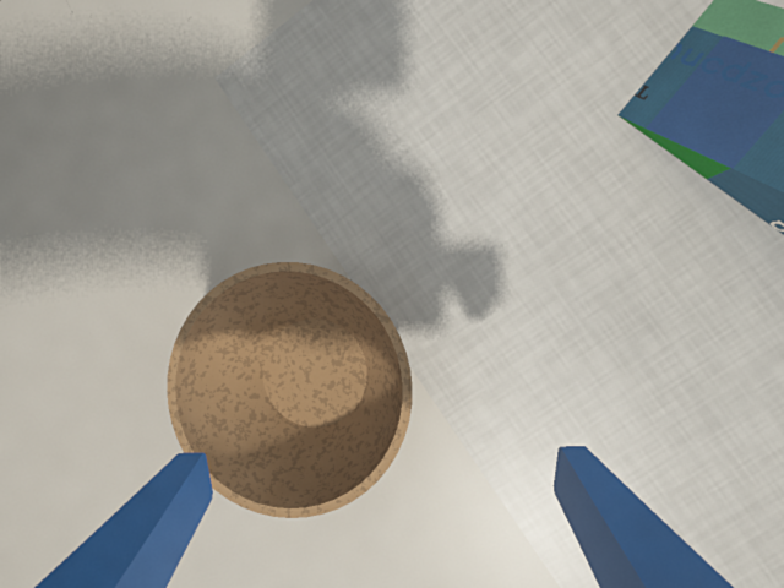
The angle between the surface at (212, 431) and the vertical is 23°.
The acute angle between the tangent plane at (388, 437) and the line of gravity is 18°.
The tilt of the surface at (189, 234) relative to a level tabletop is 0°.
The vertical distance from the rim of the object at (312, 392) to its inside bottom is 3.0 cm.
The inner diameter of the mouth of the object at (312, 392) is 7.6 cm.
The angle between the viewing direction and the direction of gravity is 7°.
